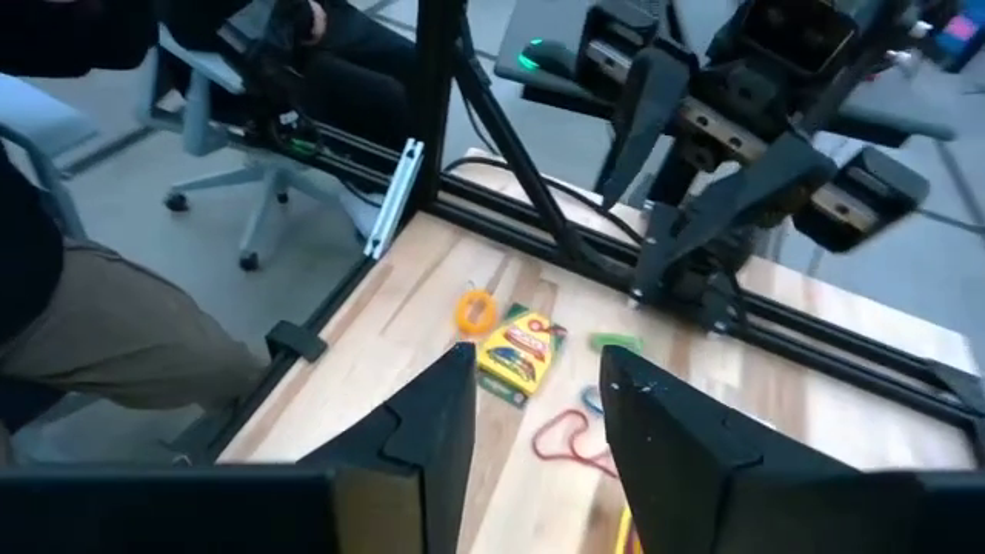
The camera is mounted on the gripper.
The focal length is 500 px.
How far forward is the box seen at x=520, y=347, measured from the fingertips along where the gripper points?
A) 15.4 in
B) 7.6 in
A)
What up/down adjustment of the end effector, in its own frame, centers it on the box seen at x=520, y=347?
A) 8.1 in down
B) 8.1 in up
A)
